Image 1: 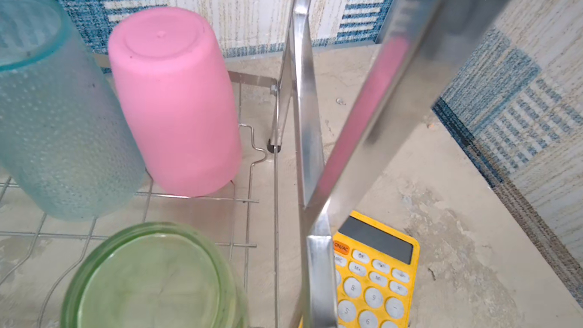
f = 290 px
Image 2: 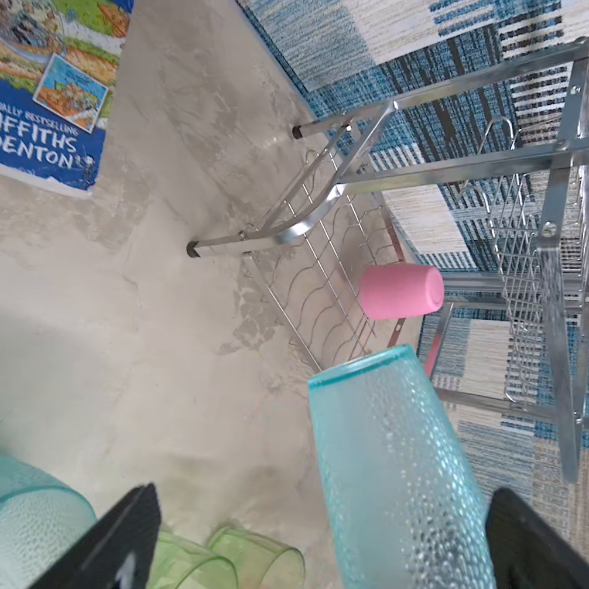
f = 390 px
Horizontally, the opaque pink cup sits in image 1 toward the left.
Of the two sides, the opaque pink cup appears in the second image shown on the right.
